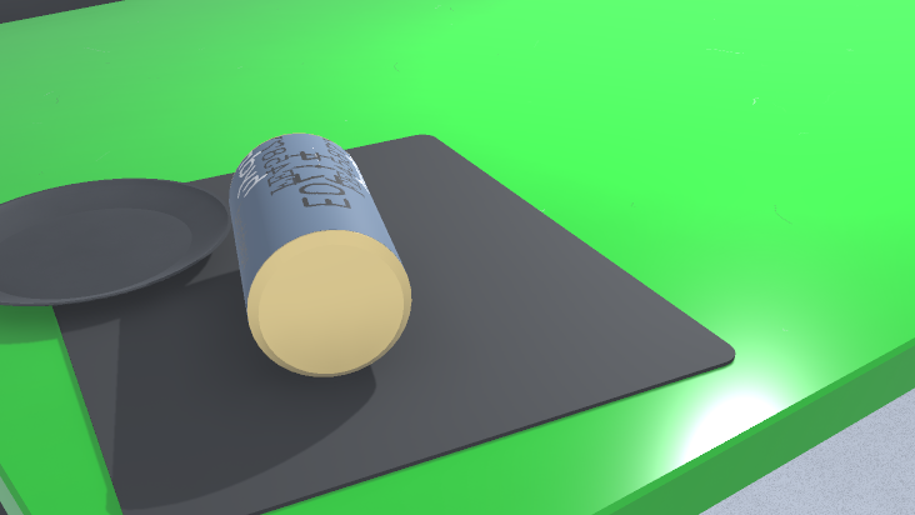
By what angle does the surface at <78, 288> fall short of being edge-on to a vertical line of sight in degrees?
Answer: 90 deg
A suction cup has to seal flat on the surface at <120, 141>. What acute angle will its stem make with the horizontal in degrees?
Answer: 90 deg
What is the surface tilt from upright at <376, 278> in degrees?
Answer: 0 deg
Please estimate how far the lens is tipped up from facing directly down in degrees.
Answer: 63 deg
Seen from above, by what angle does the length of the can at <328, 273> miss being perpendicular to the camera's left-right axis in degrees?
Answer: 13 deg
